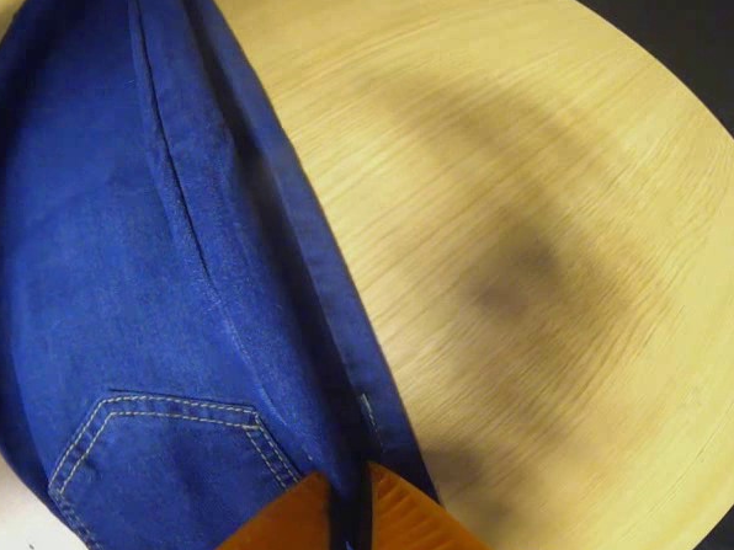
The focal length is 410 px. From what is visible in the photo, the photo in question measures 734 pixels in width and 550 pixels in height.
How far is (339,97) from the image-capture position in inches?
6.94

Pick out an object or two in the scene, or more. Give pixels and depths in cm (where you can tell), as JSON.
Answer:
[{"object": "wooden table", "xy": [540, 160], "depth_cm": 17.2}, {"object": "stitched back pocket", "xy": [169, 443]}]

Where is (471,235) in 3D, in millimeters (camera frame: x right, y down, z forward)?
(45, -20, 167)

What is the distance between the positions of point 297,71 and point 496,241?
0.14 metres

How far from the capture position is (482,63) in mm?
180

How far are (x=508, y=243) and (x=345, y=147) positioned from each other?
0.09 metres

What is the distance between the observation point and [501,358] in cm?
16.1

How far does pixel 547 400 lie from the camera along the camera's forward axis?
6.25 inches

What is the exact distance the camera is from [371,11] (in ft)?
0.61

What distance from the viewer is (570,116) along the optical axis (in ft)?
0.58

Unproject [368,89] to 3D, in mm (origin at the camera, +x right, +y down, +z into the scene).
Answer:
(2, -105, 177)

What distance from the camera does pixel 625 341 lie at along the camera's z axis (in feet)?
0.53

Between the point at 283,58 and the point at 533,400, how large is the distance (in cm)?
23.1

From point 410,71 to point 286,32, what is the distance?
7.8 centimetres

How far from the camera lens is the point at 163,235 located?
16.2 centimetres
